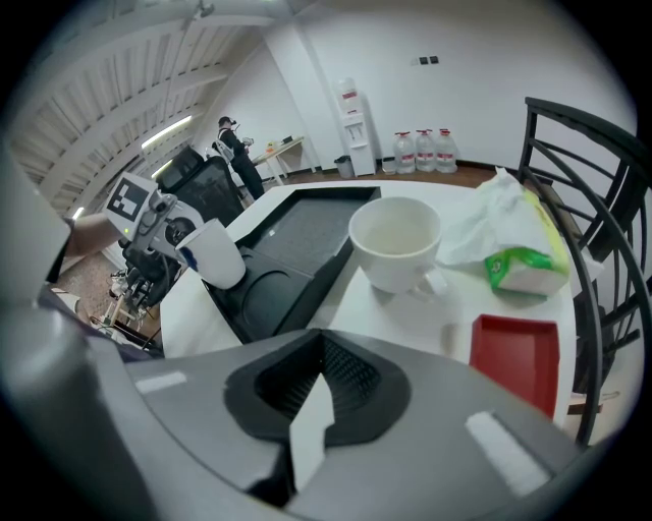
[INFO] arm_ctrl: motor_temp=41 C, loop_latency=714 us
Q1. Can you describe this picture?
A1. A fisheye view over a white table with a mug, trays and a pack of tissues, with another gripper at the left and a person standing in the background.

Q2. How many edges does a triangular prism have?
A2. Nine edges

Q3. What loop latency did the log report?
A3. The loop latency was 714 us.

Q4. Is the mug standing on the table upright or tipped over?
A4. It's standing upright.

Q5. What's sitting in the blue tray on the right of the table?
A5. That tray is red, and it looks empty.

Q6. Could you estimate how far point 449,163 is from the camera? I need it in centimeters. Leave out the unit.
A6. 143.1

